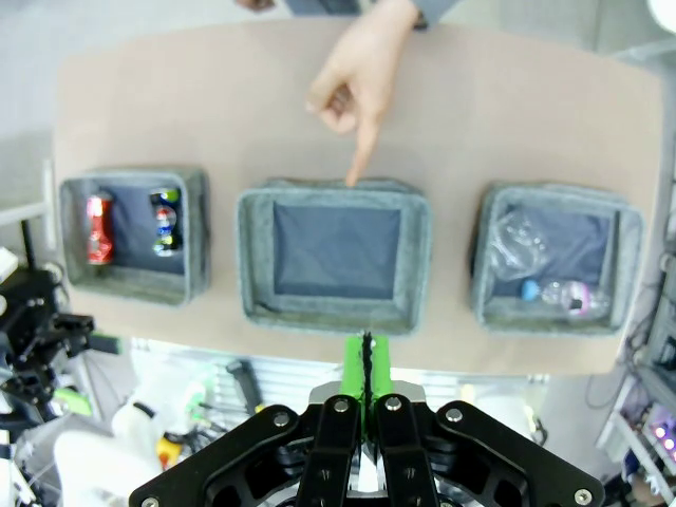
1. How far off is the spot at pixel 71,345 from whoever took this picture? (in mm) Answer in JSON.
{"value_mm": 366}
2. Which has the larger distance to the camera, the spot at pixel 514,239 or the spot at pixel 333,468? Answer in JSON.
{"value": "spot at pixel 514,239"}
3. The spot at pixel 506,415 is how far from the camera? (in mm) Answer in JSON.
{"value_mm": 753}
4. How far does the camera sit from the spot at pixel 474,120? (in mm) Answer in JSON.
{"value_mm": 553}
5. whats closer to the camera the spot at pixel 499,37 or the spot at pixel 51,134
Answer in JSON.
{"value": "spot at pixel 499,37"}
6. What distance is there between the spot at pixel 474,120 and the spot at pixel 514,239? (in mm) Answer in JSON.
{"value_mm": 195}
